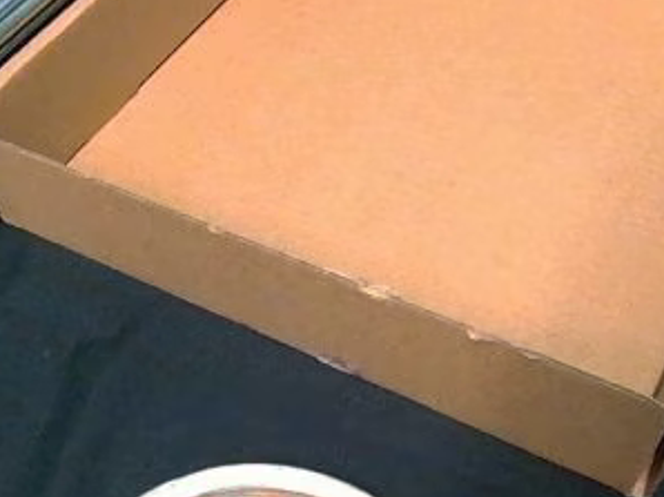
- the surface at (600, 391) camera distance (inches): 7
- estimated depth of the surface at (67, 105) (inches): 11
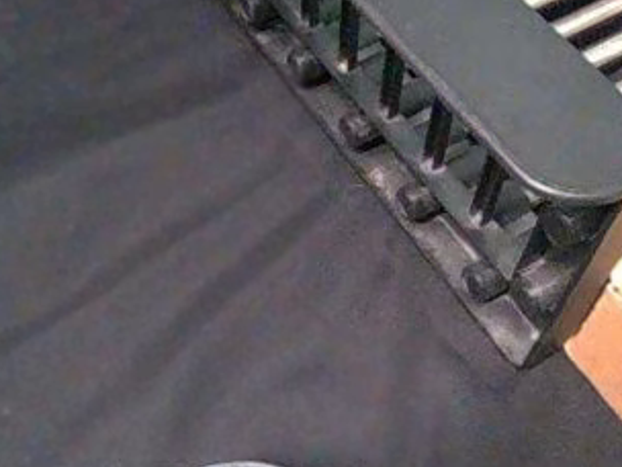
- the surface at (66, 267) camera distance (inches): 9
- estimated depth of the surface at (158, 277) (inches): 9
